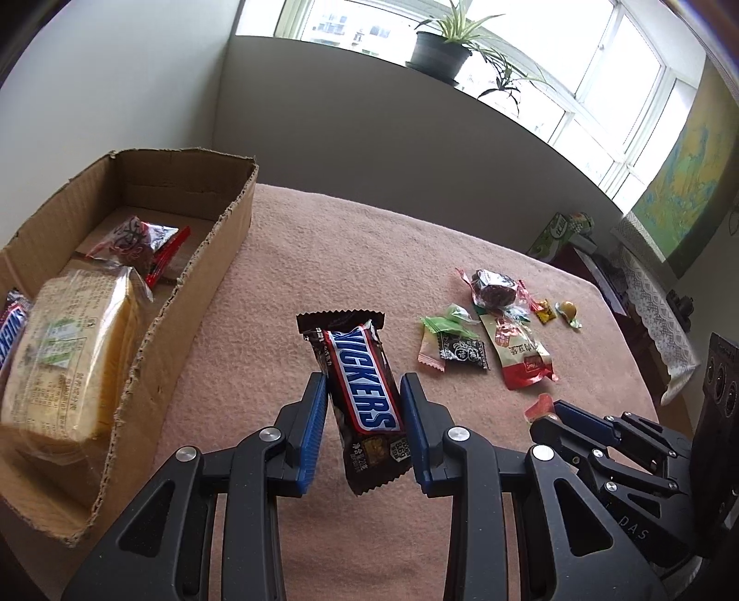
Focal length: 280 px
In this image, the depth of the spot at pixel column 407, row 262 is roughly 0.269 m.
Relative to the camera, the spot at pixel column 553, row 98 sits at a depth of 1.029 m.
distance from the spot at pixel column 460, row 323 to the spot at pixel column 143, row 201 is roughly 0.319 m
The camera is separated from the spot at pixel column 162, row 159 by 0.176 m.
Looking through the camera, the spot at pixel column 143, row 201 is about 0.197 m away.
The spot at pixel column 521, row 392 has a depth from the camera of 0.210 m.
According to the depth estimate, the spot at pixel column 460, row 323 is 0.236 m from the camera.
